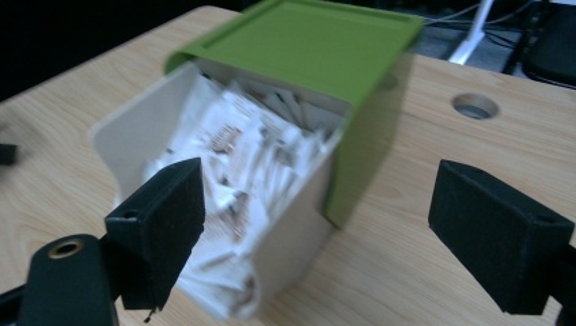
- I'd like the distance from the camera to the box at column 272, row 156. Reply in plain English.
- Somewhere near 0.187 m.
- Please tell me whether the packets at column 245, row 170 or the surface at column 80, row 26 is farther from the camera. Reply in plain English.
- The surface at column 80, row 26.
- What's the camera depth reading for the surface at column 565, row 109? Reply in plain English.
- I'd estimate 0.324 m.
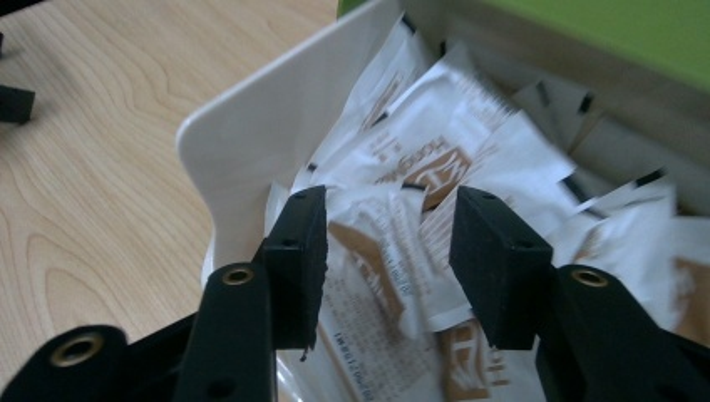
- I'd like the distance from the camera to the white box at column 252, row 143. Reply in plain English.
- Somewhere near 0.119 m.
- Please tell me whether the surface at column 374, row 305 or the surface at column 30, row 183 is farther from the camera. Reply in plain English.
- The surface at column 30, row 183.
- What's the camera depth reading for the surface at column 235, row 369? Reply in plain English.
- I'd estimate 0.050 m.
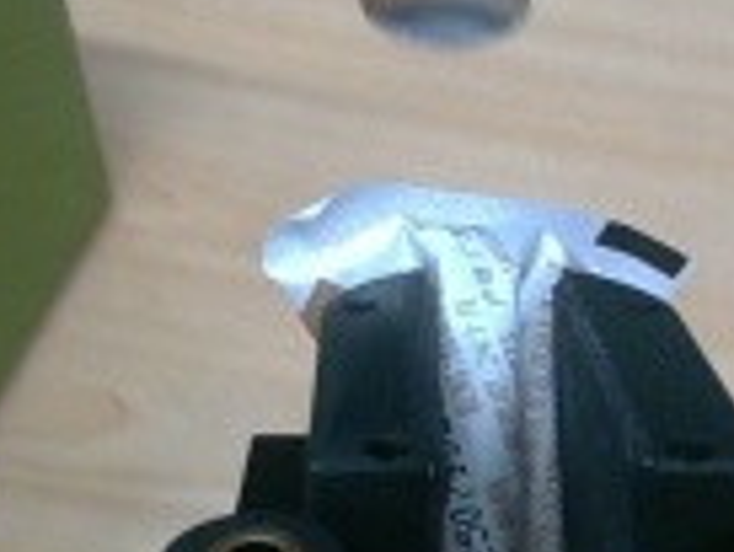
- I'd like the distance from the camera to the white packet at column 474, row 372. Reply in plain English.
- Somewhere near 0.105 m.
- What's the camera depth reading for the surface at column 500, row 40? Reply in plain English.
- I'd estimate 0.332 m.
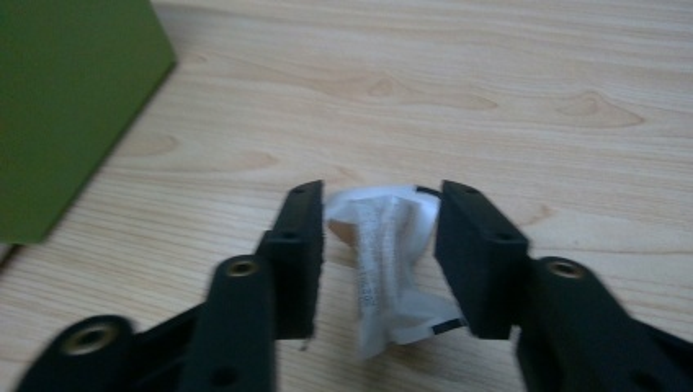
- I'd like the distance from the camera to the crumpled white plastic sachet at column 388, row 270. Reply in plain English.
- Somewhere near 0.108 m.
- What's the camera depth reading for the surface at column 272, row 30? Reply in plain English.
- I'd estimate 0.221 m.
